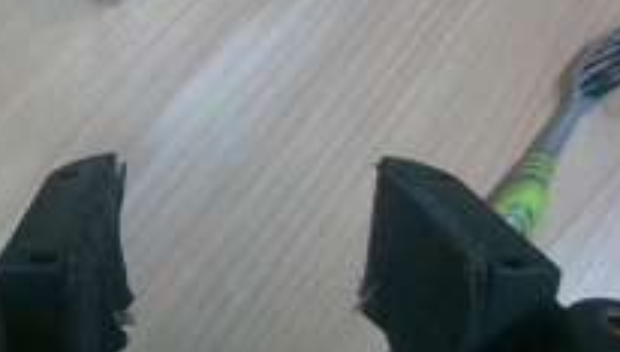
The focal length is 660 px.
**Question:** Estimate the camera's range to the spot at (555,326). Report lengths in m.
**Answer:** About 0.079m

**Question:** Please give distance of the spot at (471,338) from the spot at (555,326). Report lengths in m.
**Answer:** About 0.009m

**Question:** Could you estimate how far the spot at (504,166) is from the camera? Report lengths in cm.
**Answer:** About 20.5cm

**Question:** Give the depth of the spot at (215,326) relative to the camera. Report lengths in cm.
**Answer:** About 17.2cm

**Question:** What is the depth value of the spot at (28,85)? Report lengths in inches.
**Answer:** About 7.7in

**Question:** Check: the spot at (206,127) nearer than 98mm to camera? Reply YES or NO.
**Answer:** NO

